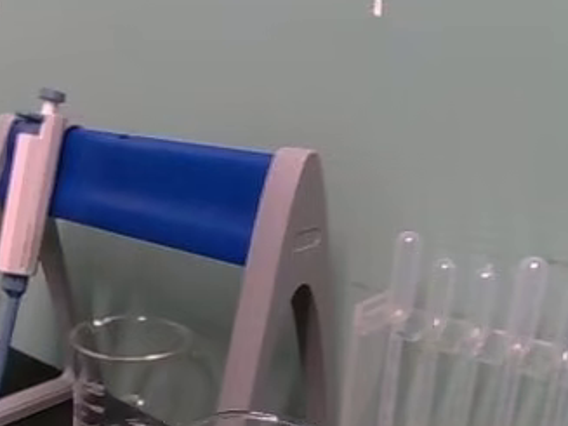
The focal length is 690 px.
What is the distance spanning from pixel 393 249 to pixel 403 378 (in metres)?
0.09

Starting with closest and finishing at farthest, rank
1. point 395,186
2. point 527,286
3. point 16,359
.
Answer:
point 527,286 < point 395,186 < point 16,359

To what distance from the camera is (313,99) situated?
48.7cm

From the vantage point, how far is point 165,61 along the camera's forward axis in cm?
56.2

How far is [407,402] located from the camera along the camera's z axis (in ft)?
1.51

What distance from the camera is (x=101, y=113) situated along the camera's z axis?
24.12 inches

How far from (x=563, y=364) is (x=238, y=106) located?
0.29 m

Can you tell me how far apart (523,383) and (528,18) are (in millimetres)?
211

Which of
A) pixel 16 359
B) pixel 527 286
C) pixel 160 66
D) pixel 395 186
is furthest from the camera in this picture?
pixel 16 359

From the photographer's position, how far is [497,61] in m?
0.41

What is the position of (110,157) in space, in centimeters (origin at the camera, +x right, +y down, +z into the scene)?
(-12.1, -3.8, 47.2)

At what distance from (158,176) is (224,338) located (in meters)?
0.17

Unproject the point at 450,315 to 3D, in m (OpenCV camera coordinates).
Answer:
(0.093, 0.059, 0.394)

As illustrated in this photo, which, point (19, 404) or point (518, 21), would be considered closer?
point (518, 21)

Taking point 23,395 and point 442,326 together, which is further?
point 23,395

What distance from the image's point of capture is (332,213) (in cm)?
48.9

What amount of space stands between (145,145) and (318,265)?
14.3 cm

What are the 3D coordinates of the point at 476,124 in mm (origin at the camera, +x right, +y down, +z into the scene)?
(113, -51, 425)

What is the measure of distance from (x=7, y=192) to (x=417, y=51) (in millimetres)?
296

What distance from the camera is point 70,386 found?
0.64 meters

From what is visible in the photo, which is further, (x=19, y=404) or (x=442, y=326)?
(x=19, y=404)

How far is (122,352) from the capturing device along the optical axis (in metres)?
0.54

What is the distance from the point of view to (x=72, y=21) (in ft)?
2.03
